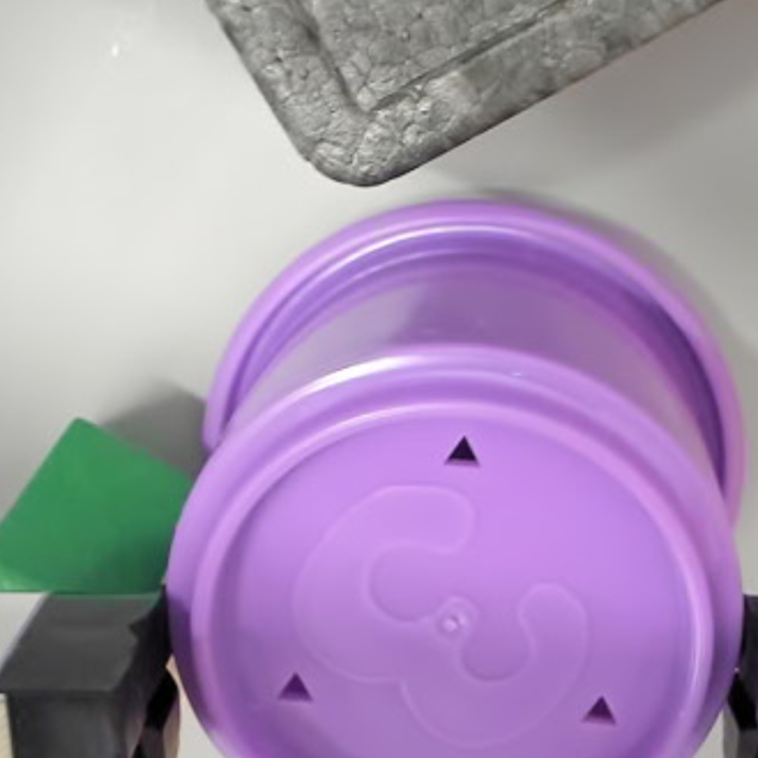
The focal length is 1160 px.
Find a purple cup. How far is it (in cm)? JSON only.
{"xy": [455, 572], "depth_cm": 10.4}
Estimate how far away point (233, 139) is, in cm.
12.2
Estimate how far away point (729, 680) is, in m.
0.11
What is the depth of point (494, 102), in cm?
9.9
